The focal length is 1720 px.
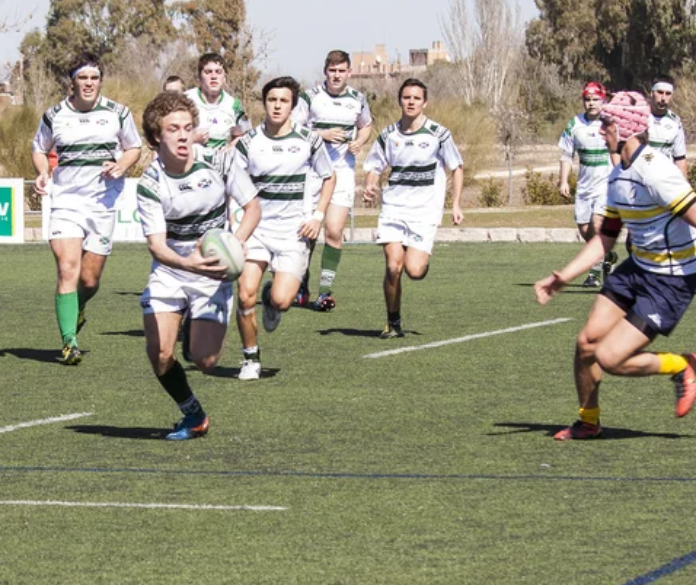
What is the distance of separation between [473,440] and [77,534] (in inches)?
120

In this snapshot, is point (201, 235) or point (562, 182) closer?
point (201, 235)

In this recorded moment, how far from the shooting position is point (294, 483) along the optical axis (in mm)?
8339

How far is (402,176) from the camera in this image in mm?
15412

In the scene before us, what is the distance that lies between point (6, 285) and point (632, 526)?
1541 centimetres

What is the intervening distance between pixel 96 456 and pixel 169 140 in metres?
1.76

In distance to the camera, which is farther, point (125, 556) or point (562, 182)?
point (562, 182)

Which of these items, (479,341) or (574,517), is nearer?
(574,517)

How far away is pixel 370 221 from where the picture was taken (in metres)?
36.2

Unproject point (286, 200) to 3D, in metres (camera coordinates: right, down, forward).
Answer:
(-0.47, -0.70, 12.95)

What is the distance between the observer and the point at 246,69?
66570 millimetres

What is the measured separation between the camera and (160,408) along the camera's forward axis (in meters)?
11.1

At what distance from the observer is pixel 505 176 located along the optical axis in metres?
55.2

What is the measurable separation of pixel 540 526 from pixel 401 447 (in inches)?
90.3

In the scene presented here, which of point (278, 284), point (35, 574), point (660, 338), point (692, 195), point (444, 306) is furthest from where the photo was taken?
point (444, 306)

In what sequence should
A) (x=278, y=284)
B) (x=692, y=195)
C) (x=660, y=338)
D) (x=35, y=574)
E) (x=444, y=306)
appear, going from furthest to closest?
(x=444, y=306) → (x=660, y=338) → (x=278, y=284) → (x=692, y=195) → (x=35, y=574)

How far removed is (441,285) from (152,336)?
11.6 meters

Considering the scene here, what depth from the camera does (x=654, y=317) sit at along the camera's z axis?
906 centimetres

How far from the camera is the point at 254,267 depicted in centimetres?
1261

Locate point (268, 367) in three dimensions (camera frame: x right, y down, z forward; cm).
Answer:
(-60, 57, 1304)

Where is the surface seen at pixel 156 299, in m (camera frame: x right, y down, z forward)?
(-1.06, 0.04, 9.53)

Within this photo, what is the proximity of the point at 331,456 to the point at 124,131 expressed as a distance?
5408 mm

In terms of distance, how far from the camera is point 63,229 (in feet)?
44.2
